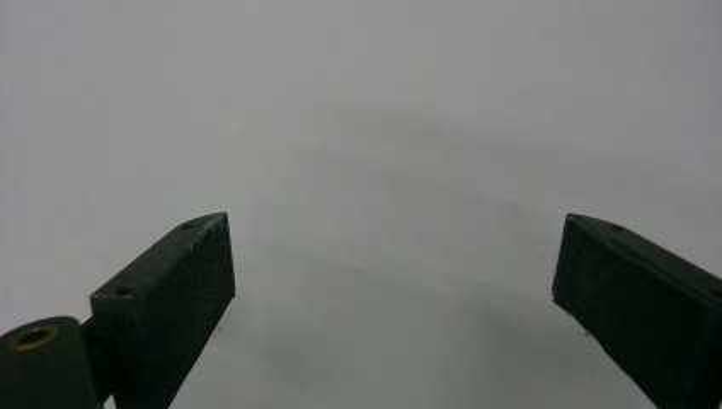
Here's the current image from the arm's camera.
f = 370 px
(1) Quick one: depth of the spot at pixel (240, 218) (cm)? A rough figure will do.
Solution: 13
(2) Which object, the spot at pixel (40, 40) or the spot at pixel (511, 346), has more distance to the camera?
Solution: spot at pixel (40, 40)
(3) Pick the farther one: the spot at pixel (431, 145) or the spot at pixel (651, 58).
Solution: spot at pixel (651, 58)
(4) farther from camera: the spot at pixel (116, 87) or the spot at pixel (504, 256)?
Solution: spot at pixel (116, 87)
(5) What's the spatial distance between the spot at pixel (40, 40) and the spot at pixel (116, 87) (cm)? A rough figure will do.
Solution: 6
